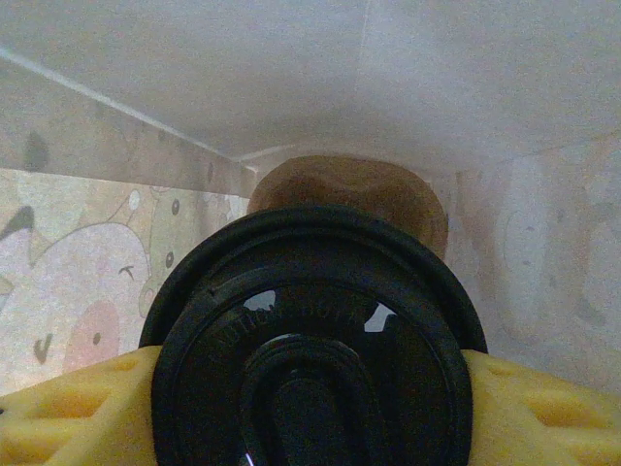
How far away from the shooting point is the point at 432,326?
73mm

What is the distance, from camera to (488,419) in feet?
0.24

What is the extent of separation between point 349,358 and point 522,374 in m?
0.04

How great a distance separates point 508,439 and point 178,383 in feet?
0.20

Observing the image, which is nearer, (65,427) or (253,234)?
(65,427)

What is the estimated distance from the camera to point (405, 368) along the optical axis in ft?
0.24

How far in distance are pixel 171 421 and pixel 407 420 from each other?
0.05 metres

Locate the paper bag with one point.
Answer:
(349, 186)

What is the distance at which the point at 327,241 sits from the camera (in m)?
0.08

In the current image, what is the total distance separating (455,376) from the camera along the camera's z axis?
0.07 metres

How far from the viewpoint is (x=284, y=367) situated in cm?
7.3

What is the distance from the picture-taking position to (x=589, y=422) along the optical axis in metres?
0.07

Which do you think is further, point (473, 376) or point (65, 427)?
point (473, 376)

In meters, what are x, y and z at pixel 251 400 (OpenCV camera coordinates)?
(-0.011, 0.032, 0.073)

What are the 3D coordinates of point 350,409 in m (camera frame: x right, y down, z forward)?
(0.008, 0.034, 0.072)

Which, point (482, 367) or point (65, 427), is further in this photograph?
point (482, 367)

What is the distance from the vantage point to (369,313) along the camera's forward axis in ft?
0.24
